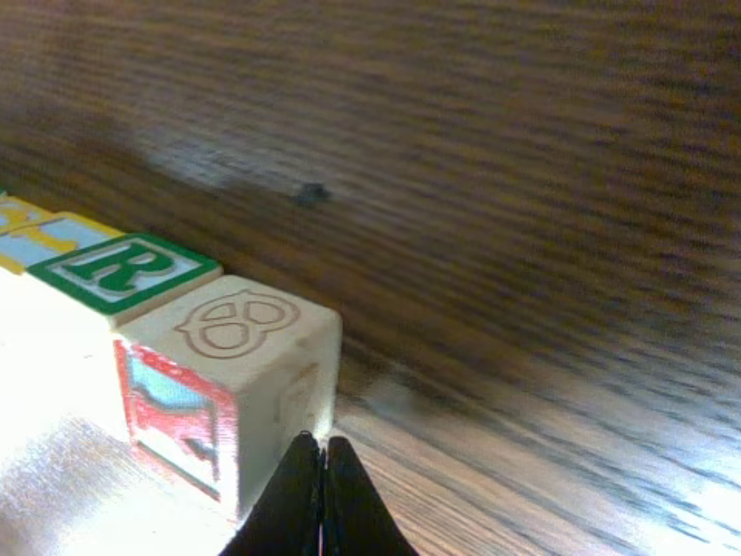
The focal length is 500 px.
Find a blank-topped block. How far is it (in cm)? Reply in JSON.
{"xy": [227, 357], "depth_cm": 8.4}
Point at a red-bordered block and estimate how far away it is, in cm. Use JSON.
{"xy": [184, 433], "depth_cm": 8.8}
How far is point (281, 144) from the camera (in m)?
0.092
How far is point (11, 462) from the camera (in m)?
0.249
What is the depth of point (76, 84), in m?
0.119
